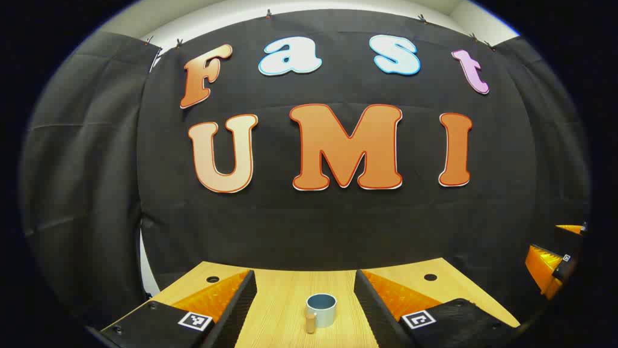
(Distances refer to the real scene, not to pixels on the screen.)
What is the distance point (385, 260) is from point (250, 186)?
0.635 metres

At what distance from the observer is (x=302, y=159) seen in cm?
64.1

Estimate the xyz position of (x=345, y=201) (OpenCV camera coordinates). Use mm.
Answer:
(130, 107, 657)

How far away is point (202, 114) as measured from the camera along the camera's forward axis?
0.669 meters

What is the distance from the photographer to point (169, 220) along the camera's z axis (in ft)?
2.230

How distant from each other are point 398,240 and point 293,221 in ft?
1.381

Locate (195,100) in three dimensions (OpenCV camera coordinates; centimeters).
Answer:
(-48.0, -37.3, 66.9)

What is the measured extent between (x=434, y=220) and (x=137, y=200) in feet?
4.184

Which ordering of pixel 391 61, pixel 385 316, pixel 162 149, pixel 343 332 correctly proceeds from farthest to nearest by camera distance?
pixel 162 149 → pixel 391 61 → pixel 343 332 → pixel 385 316

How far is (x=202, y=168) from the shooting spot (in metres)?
0.680

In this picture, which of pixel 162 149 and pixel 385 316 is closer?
pixel 385 316

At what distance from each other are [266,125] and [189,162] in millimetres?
377

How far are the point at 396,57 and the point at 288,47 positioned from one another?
0.435 meters

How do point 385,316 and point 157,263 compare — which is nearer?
point 385,316

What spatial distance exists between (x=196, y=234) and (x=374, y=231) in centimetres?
75.5

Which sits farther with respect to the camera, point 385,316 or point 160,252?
point 160,252

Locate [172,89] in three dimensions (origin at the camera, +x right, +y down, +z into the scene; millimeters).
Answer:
(-658, -494, 684)

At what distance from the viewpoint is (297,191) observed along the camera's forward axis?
26.16 inches

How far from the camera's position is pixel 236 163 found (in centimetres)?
66.5

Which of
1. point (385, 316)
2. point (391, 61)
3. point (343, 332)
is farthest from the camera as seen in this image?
point (391, 61)

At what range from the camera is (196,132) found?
0.670 meters

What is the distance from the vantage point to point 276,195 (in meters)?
0.673

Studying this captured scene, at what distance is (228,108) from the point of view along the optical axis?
0.654 meters
